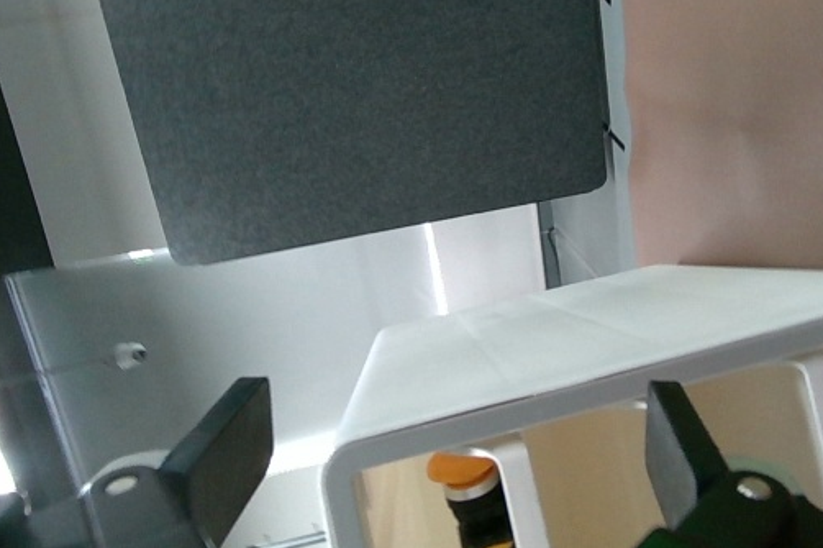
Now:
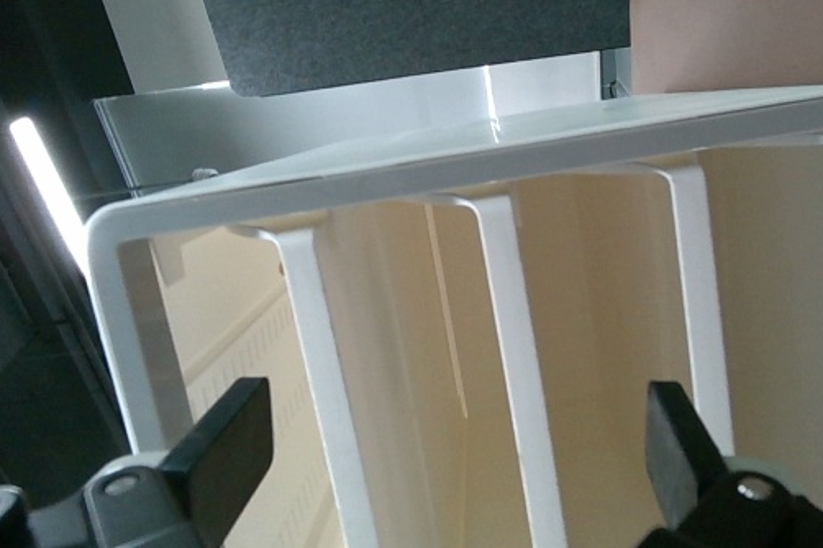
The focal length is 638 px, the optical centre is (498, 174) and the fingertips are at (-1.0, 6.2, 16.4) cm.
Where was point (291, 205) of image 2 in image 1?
[514, 423]
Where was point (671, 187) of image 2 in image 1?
[804, 376]
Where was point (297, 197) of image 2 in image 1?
[521, 415]
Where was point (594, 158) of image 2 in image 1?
[753, 359]
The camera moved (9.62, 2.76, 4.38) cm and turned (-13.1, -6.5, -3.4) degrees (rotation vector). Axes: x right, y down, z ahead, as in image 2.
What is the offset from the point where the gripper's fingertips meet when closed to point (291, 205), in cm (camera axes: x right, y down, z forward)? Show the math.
In image 1: (514, 423)
Lens distortion: small
With the camera's turn undone = (514, 423) rotated by (13.1, 6.5, 3.4) degrees = (574, 270)
Disparity in x = 574 - 291 = 283 px
Pixels from centre = 574 - 498 = 76 px
Depth = (focal length · move right - pixels from centre · move ahead) / disparity = (638 · 9.62 - 76 · 4.38) / 283 = (6137.56 - 332.88) / 283 = 5804.68 / 283 = 20.5 cm
Right of the camera = (x - centre x) · depth / focal length = (291 - 498) · 20.5 / 638 = -6.7 cm
Down from the camera = (y - centre y) · depth / focal length = (205 - 174) · 20.5 / 638 = 1.0 cm
Offset = (right, down, depth) - fingertips = (-6.7, 1.0, 20.5) - (-1.0, 6.2, 16.4) = (-5.7, -5.2, 4.1) cm
If I closed now, would that point be between the fingertips? no
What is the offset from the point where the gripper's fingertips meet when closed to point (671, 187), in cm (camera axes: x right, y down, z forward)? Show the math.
In image 1: (804, 376)
Lens distortion: small
With the camera's turn undone = (804, 376) rotated by (13.1, 6.5, 3.4) degrees = (872, 251)
Disparity in x = 872 - 671 = 201 px
Pixels from centre = 872 - 498 = 374 px
Depth = (focal length · move right - pixels from centre · move ahead) / disparity = (638 · 9.62 - 374 · 4.38) / 201 = (6137.56 - 1638.12) / 201 = 4499.44 / 201 = 22.4 cm
Right of the camera = (x - centre x) · depth / focal length = (671 - 498) · 22.4 / 638 = 6.1 cm
Down from the camera = (y - centre y) · depth / focal length = (187 - 174) · 22.4 / 638 = 0.5 cm
Offset = (right, down, depth) - fingertips = (6.1, 0.5, 22.4) - (-1.0, 6.2, 16.4) = (7.1, -5.7, 6.0) cm
If I closed now, would that point be between the fingertips? no
